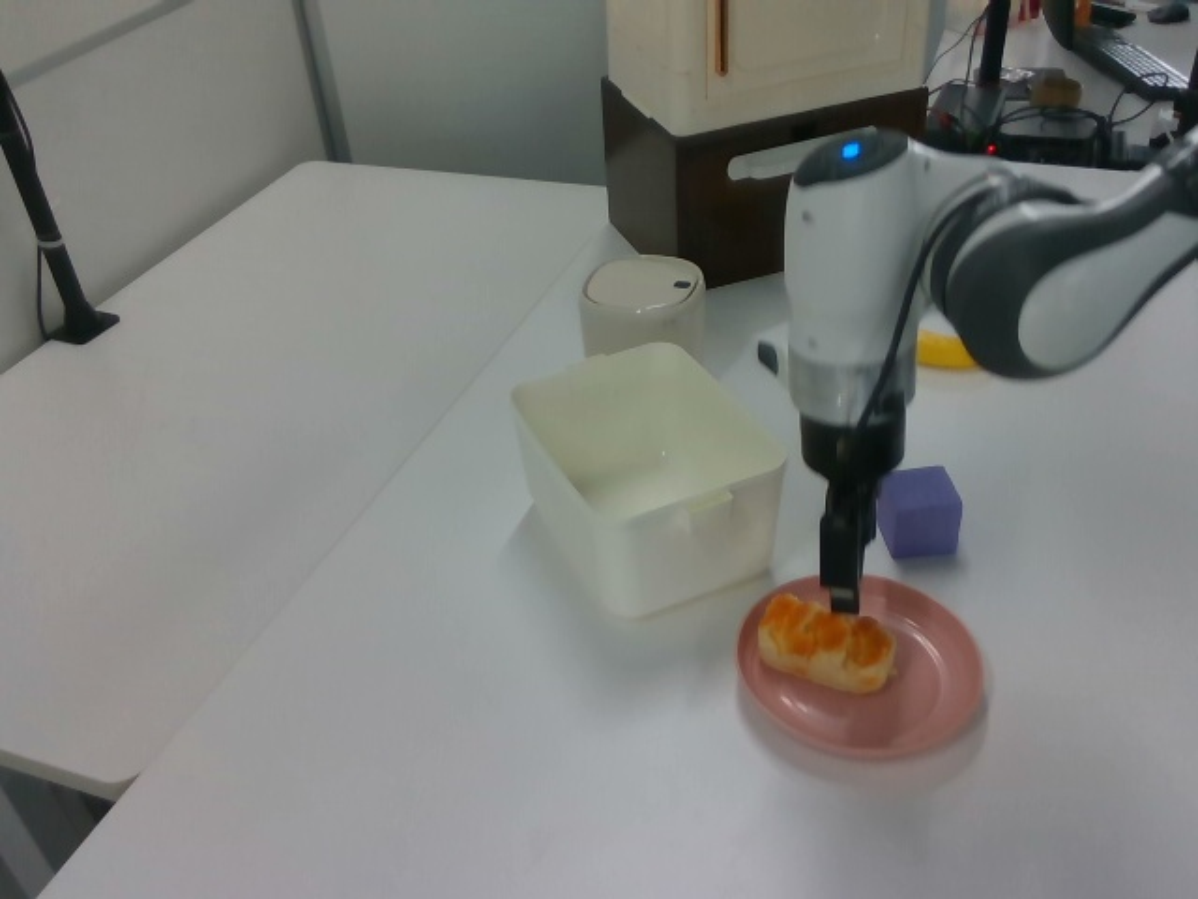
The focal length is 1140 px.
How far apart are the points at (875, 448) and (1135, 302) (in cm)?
19.8
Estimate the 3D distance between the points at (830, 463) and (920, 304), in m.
0.128
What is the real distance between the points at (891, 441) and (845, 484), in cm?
4.5
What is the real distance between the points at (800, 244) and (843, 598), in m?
0.280
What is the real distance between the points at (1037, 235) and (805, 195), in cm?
13.9
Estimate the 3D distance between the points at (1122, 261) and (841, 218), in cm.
16.0
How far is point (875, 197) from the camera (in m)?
0.690
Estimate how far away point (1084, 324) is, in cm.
65.3
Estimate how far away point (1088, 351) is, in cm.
66.8
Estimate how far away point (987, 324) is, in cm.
66.6
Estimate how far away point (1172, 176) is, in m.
0.642
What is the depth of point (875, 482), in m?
0.870
